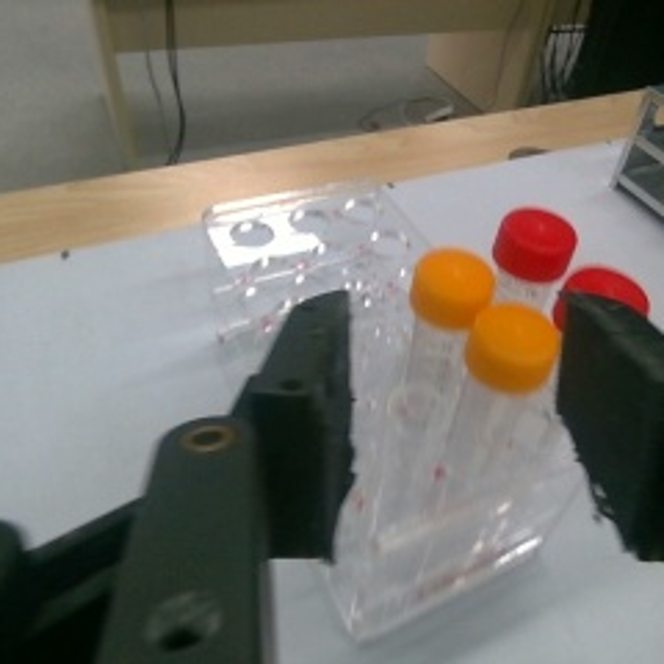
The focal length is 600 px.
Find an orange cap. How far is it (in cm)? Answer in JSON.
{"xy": [510, 349], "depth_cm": 13.5}
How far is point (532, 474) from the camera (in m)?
0.172
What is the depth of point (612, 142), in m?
0.478
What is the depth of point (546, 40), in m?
1.673
